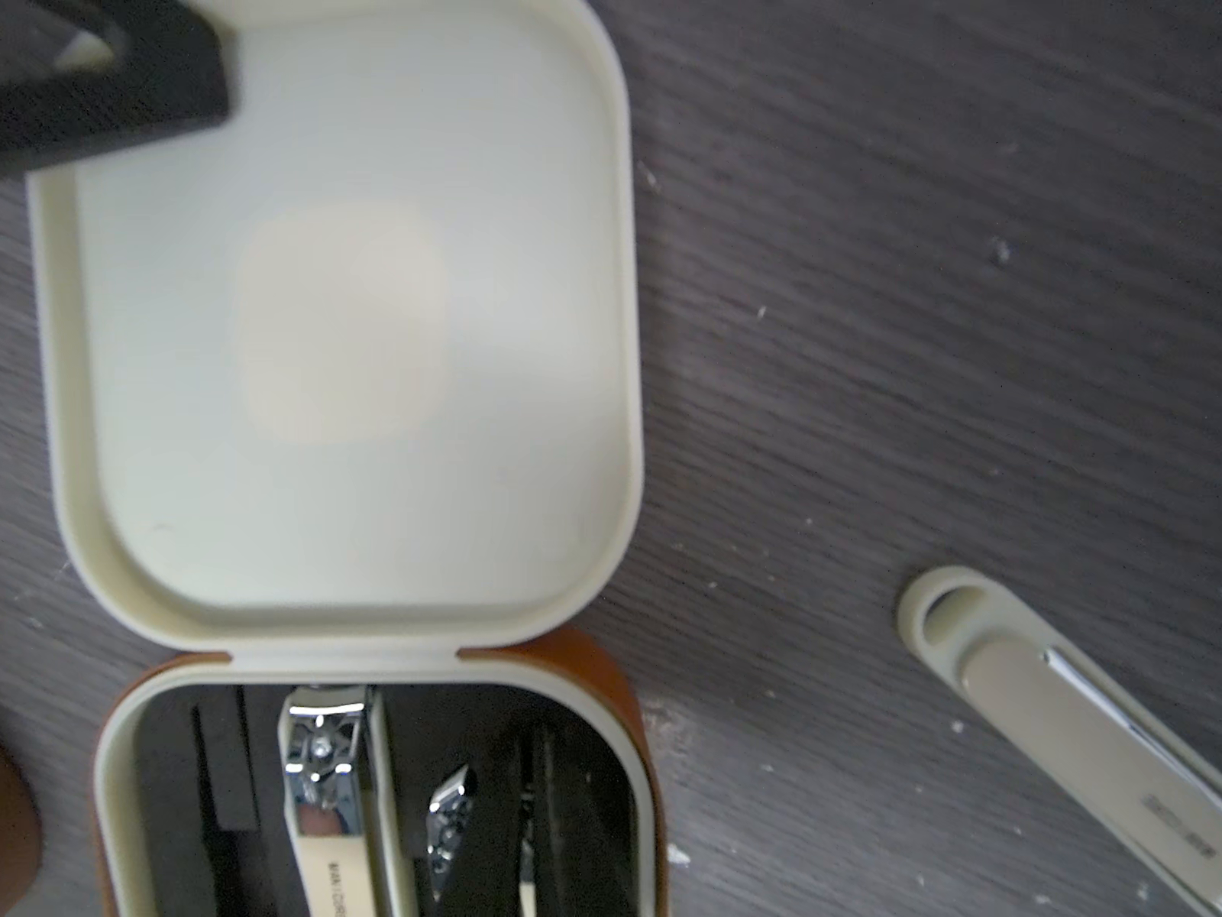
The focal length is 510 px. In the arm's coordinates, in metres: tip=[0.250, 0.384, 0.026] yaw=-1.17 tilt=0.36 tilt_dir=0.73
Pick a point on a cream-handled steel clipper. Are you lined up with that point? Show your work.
Cream-handled steel clipper: pixel (1104, 755)
Going straight down, the gripper lands at: (559, 715)
Error right in the image ~ 0.096 m
Error up in the image ~ 0.004 m
Image right, in the arm's axes = (cos(yaw), sin(yaw)) = (cos(-1.17), sin(-1.17)) = (0.390, -0.921)
Image up, in the arm's axes = (-sin(yaw), cos(yaw)) = (0.921, 0.390)
Move = error right * image right + error up * image up = 0.096 * (0.390, -0.921) + 0.004 * (0.921, 0.390) = (0.041, -0.087) m
Goal = tip + move = (0.250, 0.384) + (0.041, -0.087) = (0.291, 0.297) m
Length of the move = sqrt(0.041**2 + (-0.087)**2) = 0.096 m
Lined up (within 0.02 m)? 0.096 >= 0.02, so no
